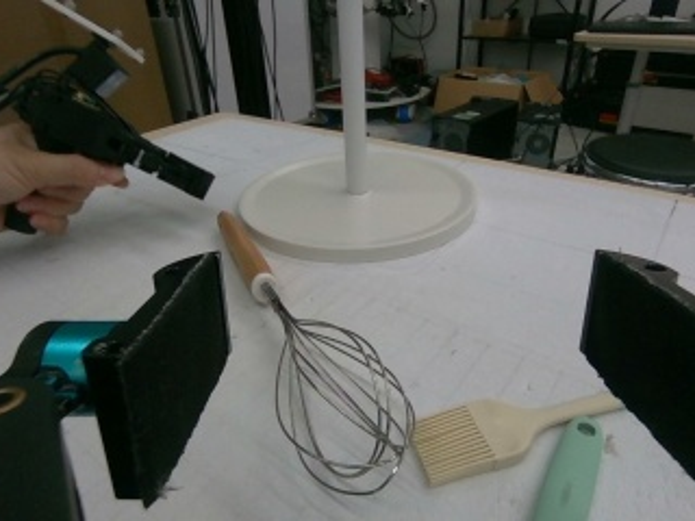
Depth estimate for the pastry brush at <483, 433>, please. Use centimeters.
About 20.1 cm.
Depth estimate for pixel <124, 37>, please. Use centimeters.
About 193.3 cm.
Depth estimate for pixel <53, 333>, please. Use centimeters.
About 7.7 cm.
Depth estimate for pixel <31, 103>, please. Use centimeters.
About 31.7 cm.
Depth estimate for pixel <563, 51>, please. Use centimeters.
About 285.9 cm.
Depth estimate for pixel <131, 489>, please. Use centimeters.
About 6.8 cm.
